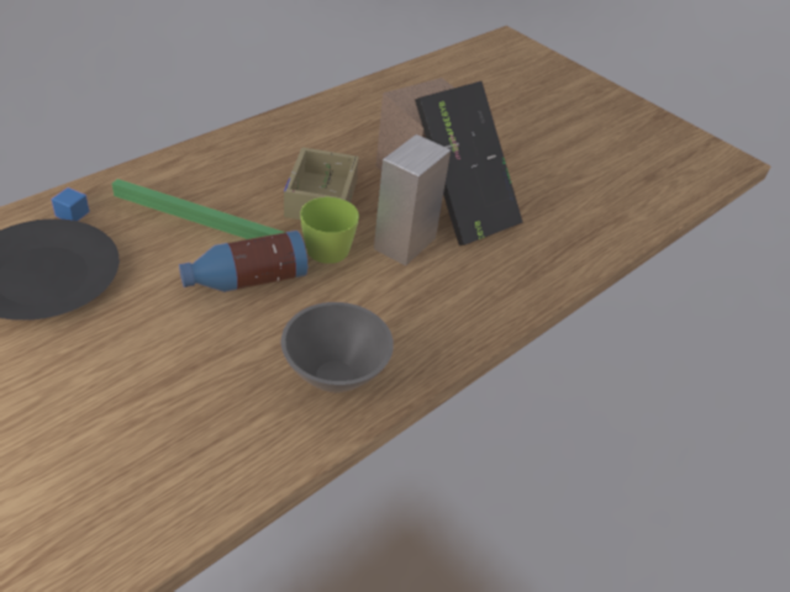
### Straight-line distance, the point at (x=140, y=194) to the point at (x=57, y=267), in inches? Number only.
6.4

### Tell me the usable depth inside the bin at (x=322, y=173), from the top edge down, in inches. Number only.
1.5

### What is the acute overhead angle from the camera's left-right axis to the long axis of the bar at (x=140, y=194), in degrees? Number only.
20

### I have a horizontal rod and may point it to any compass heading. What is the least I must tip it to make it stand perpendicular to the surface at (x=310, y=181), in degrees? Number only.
89

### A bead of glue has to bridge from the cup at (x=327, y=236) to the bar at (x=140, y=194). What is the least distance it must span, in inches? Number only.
0.5

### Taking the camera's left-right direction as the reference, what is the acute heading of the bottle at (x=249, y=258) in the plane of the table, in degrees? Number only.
22

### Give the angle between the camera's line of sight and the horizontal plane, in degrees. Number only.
44

